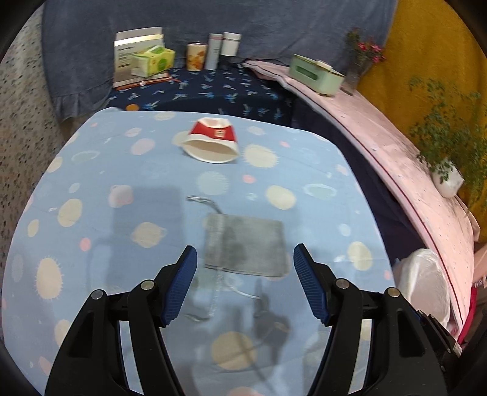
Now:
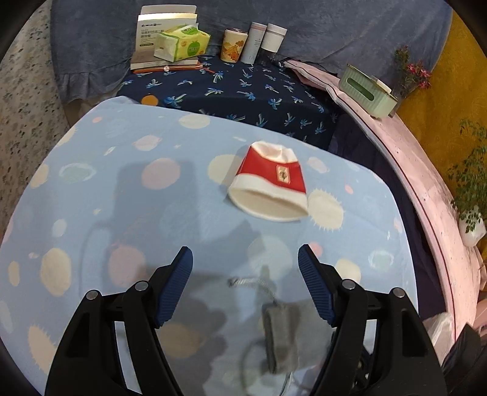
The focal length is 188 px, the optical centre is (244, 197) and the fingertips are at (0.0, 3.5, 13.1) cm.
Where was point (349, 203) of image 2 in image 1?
[284, 153]
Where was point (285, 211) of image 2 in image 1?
[223, 156]
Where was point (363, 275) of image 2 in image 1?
[298, 200]
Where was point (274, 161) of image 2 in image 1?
[214, 127]
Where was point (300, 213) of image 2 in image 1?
[231, 153]
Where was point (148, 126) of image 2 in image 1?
[132, 123]
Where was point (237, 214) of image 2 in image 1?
[190, 161]
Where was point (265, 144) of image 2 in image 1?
[208, 118]
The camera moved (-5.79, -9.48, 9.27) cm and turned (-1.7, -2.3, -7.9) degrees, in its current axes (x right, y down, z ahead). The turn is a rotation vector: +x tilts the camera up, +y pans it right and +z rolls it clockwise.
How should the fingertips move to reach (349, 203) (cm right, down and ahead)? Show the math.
In image 1: (284, 153)
Lens distortion: too large to triangulate
Estimated depth ≈ 25.6 cm
Right of the camera ≈ 16.2 cm
Down from the camera ≈ 1.0 cm
From the fingertips = (right, down, depth) - fingertips = (16.2, 1.0, 25.6) - (0.0, 3.5, 13.1) = (16.2, -2.5, 12.5) cm
Between the fingers? no
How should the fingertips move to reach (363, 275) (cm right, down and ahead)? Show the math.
In image 1: (298, 200)
Lens distortion: too large to triangulate
Estimated depth ≈ 19.2 cm
Right of the camera ≈ 15.6 cm
Down from the camera ≈ 10.1 cm
From the fingertips = (right, down, depth) - fingertips = (15.6, 10.1, 19.2) - (0.0, 3.5, 13.1) = (15.6, 6.6, 6.1) cm
Between the fingers? no
